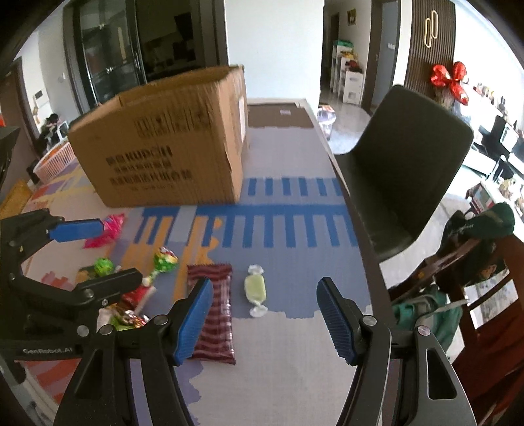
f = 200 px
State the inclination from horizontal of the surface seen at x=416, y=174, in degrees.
76°.

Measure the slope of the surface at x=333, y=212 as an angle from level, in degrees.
0°.

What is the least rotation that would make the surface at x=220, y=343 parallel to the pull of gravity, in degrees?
82°.

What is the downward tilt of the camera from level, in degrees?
48°.

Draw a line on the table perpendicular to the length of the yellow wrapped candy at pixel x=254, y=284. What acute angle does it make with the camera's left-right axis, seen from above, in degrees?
4°.

